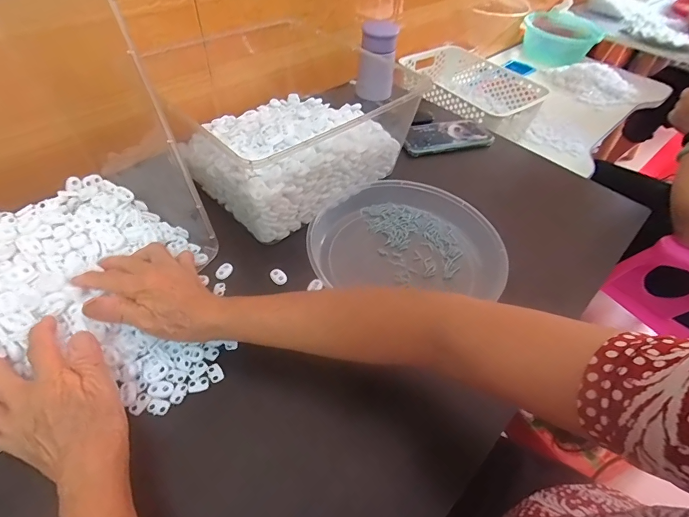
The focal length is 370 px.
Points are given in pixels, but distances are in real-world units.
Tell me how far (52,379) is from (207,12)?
1.661ft

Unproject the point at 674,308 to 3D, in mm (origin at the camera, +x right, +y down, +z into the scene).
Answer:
(736, 111, 821)

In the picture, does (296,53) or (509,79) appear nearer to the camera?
(296,53)

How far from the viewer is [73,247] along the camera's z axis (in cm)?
39.6

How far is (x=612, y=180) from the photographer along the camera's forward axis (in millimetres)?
1050

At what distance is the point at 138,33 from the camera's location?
0.481 meters

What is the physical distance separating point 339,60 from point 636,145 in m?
1.715

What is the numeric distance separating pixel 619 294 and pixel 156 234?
989mm

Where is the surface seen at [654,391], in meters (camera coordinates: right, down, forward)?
(0.154, 0.066, 0.183)

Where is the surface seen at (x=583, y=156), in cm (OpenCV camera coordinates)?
(55.5, -23.7, 85.6)

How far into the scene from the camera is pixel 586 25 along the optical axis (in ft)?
3.997

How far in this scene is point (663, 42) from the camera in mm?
1203

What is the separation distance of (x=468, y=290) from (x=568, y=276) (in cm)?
52.2

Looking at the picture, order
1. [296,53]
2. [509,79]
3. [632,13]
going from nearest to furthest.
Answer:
1. [296,53]
2. [509,79]
3. [632,13]

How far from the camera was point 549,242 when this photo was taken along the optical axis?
31.01 inches

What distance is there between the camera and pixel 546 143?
895 millimetres

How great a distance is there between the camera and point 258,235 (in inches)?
18.44

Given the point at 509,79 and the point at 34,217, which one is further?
the point at 509,79

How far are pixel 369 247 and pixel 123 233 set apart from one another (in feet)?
0.965

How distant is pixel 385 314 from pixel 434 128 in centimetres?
48.9

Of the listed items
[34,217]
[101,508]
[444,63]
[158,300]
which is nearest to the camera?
[101,508]

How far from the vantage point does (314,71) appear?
2.301 ft
